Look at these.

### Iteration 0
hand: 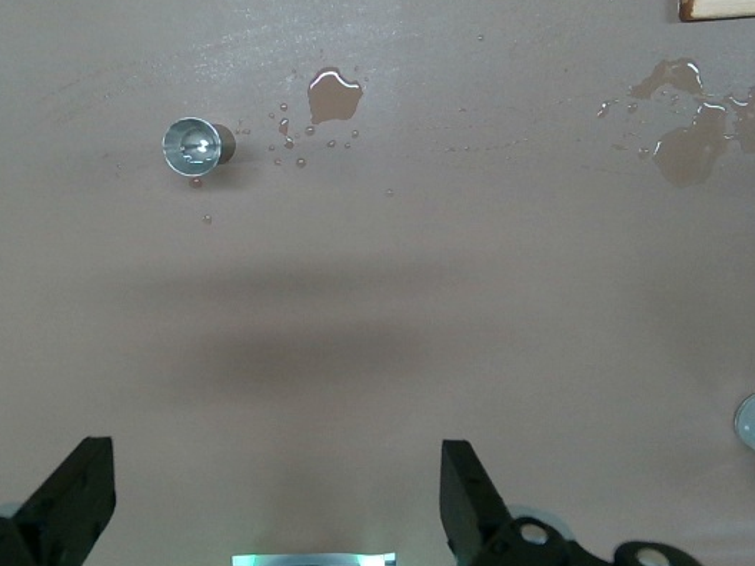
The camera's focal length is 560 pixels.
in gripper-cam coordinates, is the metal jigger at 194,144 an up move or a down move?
Up
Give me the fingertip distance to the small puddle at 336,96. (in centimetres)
44.5 centimeters
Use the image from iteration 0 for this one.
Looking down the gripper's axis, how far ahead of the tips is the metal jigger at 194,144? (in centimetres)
31.0 centimeters

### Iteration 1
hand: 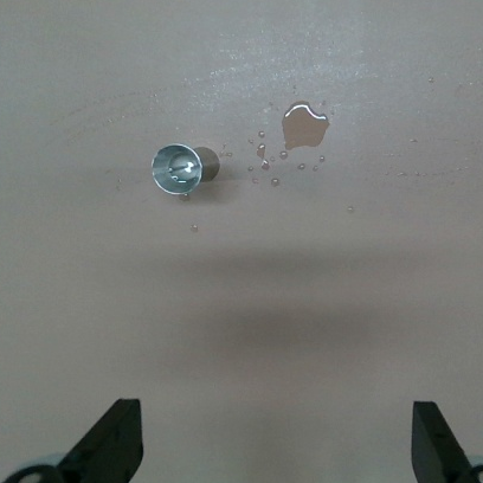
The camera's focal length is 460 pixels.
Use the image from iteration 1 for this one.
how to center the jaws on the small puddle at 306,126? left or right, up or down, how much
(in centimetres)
0.7 centimeters to the right, then 15.6 centimeters up
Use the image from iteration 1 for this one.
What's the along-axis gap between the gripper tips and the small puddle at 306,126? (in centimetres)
39.1 centimeters
